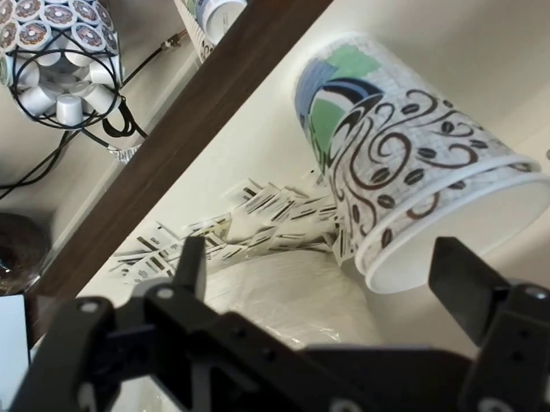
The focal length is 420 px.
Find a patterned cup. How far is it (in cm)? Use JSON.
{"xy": [396, 143], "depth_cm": 18.2}
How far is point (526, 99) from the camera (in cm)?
36.0
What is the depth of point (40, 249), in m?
1.198
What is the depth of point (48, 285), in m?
0.403
